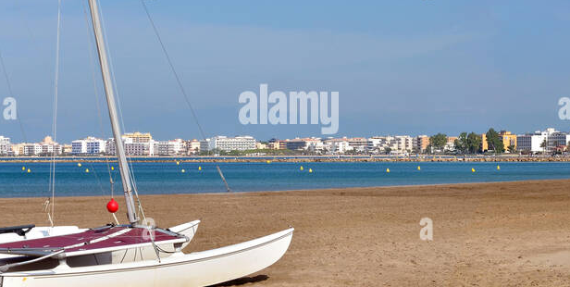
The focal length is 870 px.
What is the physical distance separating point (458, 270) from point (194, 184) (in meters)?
61.7

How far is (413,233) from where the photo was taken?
948 inches

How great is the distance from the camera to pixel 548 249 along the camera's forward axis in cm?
1929

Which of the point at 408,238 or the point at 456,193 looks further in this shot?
the point at 456,193

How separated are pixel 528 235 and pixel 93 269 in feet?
42.1

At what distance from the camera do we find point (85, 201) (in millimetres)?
43419

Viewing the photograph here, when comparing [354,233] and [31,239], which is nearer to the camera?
[31,239]

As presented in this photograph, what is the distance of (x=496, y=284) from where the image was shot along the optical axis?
48.4 feet

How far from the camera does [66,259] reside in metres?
14.1

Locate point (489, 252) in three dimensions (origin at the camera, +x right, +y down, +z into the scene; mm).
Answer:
(4530, 2416, 19268)

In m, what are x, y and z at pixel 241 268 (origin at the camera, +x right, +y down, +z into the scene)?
(-0.74, 2.14, 14.93)

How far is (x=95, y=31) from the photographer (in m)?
17.0

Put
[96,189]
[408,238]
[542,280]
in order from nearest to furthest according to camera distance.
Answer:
1. [542,280]
2. [408,238]
3. [96,189]

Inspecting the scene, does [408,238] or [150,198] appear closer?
[408,238]

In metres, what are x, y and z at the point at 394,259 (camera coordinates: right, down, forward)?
(2.34, 2.48, 18.54)

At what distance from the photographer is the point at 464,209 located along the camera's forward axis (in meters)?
33.9

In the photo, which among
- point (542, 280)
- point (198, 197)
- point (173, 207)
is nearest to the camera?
point (542, 280)

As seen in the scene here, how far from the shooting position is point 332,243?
71.8 feet

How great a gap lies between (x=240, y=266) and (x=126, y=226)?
225cm

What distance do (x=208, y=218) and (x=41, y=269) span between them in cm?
1669

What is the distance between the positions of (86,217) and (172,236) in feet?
57.2

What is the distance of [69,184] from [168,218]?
4644cm

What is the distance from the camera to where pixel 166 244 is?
49.9 feet
